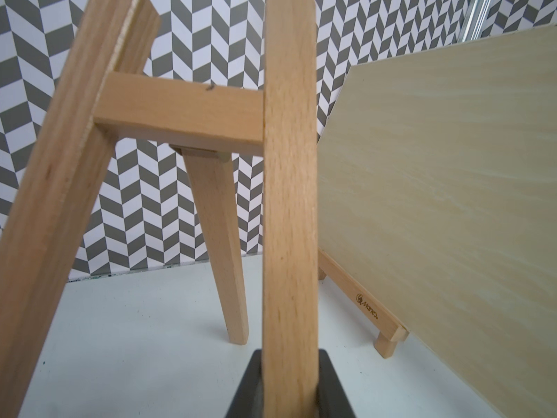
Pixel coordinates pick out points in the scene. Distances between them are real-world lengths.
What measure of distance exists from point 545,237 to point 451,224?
0.063 meters

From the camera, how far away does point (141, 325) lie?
0.254m

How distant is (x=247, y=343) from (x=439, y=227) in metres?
0.235

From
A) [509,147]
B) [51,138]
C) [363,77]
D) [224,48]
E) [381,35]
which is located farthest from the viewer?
[381,35]

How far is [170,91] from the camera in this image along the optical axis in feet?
0.303

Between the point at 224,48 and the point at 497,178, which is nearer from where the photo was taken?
the point at 497,178

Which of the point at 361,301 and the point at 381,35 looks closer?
the point at 361,301

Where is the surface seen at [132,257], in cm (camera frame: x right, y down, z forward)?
(-23.4, 7.4, 36.0)

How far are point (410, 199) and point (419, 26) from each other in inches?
17.68

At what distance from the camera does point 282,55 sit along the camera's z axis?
9.3 cm

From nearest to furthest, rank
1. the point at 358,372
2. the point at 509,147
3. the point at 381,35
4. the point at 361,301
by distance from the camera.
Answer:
the point at 509,147
the point at 358,372
the point at 361,301
the point at 381,35

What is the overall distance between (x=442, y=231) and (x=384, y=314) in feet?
0.348

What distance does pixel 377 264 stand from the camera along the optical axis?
29.6 cm

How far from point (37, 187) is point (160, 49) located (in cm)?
29.9

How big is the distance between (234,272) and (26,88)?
0.306 metres

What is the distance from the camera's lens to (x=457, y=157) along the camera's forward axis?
246 millimetres

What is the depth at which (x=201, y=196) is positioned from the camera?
0.141m

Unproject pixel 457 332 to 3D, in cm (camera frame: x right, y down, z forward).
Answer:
(16.5, 10.7, 21.9)

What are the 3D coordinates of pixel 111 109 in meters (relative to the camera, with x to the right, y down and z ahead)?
(-0.064, -0.035, 0.088)

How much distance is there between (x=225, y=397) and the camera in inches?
7.96

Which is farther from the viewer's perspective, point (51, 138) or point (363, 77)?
point (363, 77)

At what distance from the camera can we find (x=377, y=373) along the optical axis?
0.821 ft

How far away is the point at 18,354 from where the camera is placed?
0.263 ft
